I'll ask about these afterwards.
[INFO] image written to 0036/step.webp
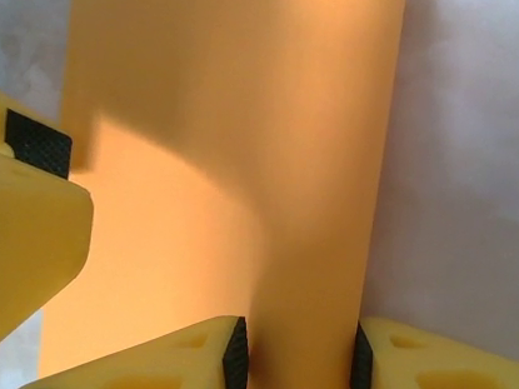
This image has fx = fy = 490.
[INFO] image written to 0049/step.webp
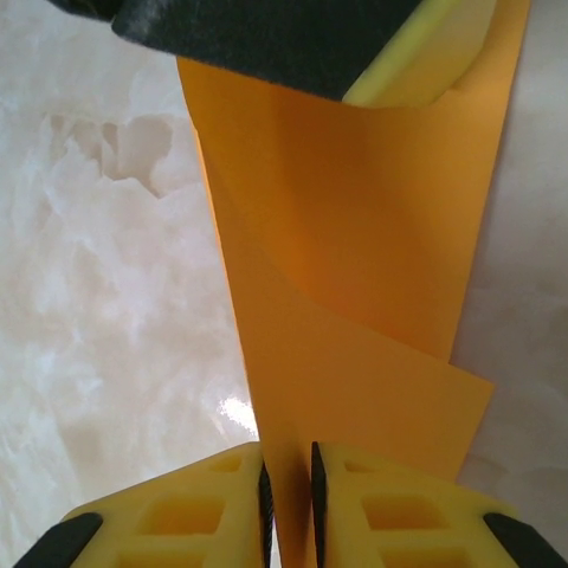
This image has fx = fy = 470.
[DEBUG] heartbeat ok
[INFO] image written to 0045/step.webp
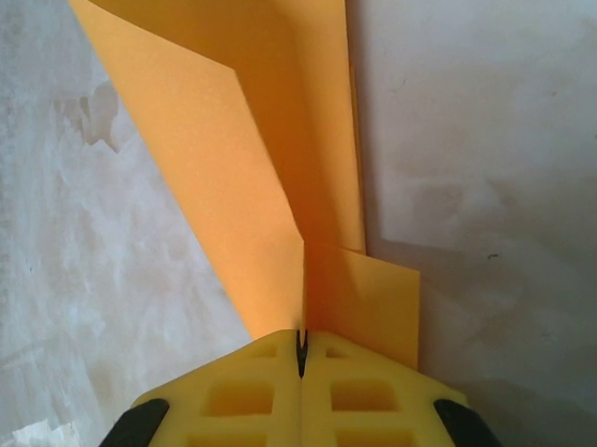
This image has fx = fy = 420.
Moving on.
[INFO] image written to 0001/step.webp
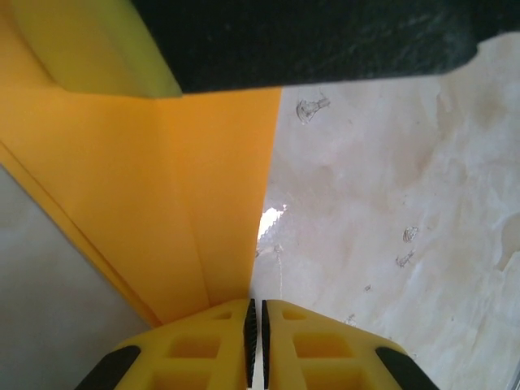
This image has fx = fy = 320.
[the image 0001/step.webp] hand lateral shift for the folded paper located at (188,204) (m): 0.018 left
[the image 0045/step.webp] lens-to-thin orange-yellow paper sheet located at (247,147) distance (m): 0.090
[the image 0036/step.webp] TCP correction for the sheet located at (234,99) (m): 0.014 left and 0.038 up
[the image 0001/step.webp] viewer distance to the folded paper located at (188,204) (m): 0.084
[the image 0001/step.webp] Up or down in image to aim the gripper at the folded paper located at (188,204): up
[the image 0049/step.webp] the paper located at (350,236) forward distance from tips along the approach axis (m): 0.051
